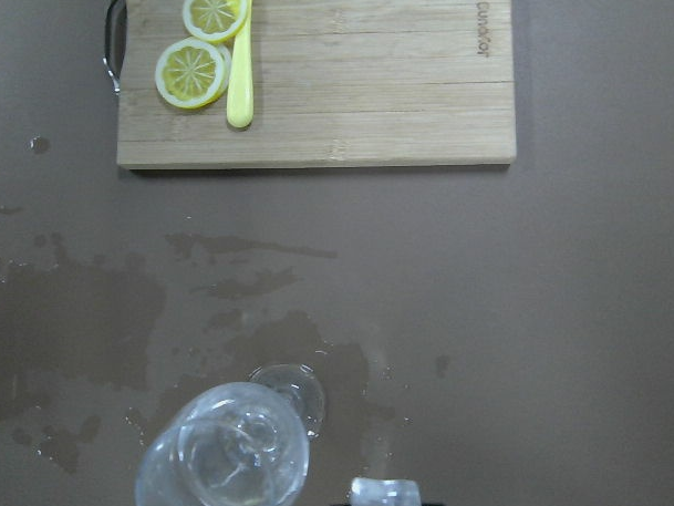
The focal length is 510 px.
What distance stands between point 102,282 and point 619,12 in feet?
1.620

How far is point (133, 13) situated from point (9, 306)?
0.273m

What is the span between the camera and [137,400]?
425 millimetres

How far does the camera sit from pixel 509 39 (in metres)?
0.415

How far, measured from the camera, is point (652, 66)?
1.383ft

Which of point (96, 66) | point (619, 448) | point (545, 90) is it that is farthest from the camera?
point (96, 66)

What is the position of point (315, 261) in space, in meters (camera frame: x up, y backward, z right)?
(-0.007, -0.426, -0.017)

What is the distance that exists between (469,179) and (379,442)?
0.741 feet

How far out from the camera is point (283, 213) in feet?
1.419

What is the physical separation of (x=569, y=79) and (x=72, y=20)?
44.0 cm

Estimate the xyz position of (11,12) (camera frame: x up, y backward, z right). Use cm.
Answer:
(22.0, -47.1, -29.8)

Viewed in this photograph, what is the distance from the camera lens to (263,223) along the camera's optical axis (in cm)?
43.3

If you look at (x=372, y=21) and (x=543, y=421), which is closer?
(x=543, y=421)

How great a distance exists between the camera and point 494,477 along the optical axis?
399mm

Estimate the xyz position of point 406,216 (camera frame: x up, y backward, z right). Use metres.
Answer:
(0.030, -0.424, 0.058)

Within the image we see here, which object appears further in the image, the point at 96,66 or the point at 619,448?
the point at 96,66

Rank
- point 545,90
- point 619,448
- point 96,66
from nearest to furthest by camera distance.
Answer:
1. point 619,448
2. point 545,90
3. point 96,66

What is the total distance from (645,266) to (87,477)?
1.590ft

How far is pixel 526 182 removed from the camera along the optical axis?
420 mm

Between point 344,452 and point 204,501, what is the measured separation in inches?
7.66

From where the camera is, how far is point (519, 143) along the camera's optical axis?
423 millimetres

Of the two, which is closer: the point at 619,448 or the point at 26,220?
the point at 619,448

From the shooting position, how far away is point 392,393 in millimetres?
411
